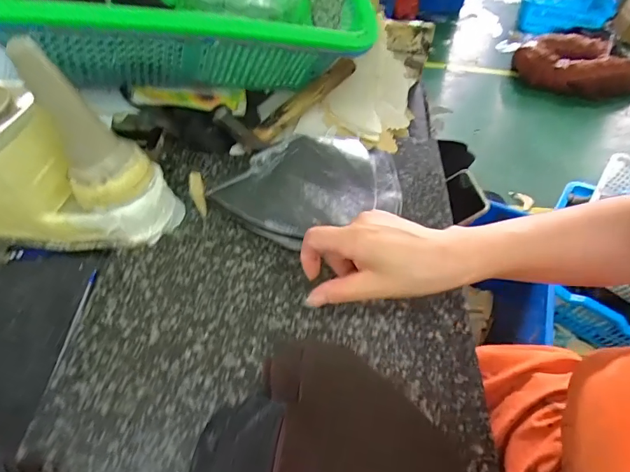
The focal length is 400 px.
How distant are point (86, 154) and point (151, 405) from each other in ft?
0.729

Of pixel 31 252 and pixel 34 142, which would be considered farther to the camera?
pixel 31 252

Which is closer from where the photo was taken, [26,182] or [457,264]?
[457,264]

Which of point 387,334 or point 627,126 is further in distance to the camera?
point 627,126

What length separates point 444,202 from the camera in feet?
1.534

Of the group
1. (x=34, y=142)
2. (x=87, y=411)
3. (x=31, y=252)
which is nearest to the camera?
(x=87, y=411)

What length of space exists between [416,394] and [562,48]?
240.8 cm

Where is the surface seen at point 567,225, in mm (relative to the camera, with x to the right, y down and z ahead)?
(211, -9, 336)

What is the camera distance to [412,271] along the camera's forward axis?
0.997 ft

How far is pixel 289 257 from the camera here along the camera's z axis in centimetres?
40.4

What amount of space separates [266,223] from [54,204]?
0.636 feet

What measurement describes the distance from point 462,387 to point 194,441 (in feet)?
0.706

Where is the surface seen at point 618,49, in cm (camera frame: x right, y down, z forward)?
(168.7, -103.9, 224.3)

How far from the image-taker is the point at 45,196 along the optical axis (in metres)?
0.362

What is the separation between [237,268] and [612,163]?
1414 millimetres

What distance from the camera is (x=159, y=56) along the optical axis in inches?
16.98

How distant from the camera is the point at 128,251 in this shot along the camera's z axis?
0.399 metres

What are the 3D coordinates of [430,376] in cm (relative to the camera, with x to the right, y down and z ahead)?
(9.6, 11.8, 33.7)

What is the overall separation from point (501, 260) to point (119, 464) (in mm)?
320

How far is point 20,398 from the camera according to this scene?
313 millimetres

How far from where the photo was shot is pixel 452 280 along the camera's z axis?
12.15 inches

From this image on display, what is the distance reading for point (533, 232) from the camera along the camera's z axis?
0.332 meters

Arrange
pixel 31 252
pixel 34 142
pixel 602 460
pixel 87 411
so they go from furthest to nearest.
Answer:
pixel 31 252 → pixel 34 142 → pixel 87 411 → pixel 602 460
